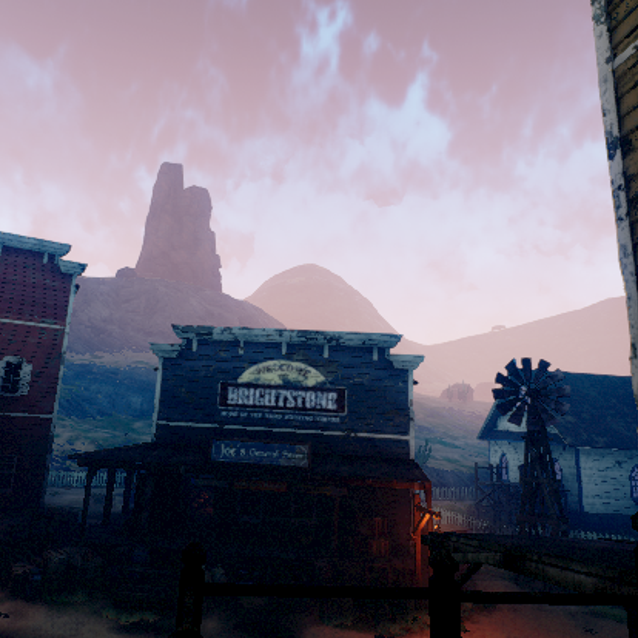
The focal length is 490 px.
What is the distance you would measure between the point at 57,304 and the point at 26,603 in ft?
41.7

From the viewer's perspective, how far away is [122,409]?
177 ft

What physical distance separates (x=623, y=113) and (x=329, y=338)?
15086 millimetres

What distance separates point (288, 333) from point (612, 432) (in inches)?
1045

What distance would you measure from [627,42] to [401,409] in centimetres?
1562

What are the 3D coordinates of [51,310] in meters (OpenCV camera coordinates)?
(-12.35, -0.39, 21.27)

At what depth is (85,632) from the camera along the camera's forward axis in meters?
11.7

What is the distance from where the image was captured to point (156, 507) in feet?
58.4

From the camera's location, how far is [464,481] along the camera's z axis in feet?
155

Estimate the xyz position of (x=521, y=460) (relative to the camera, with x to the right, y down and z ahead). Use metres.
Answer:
(14.73, 10.47, 39.25)

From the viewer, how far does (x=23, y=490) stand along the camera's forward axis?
19625mm

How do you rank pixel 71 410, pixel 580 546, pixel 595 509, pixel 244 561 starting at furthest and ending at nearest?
1. pixel 71 410
2. pixel 595 509
3. pixel 244 561
4. pixel 580 546

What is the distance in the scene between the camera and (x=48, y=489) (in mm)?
31711

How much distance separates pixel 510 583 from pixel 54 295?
2185cm

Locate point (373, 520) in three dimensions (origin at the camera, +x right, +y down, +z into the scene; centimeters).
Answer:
(175, 693, 1755)

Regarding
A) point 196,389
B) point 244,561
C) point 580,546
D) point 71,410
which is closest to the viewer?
point 580,546

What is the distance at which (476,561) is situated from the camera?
678 centimetres

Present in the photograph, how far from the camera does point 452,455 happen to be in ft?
179

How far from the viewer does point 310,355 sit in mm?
19765

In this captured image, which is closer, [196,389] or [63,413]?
[196,389]

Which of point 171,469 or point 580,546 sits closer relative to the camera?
point 580,546

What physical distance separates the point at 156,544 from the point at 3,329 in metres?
11.6

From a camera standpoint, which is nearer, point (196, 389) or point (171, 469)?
point (171, 469)
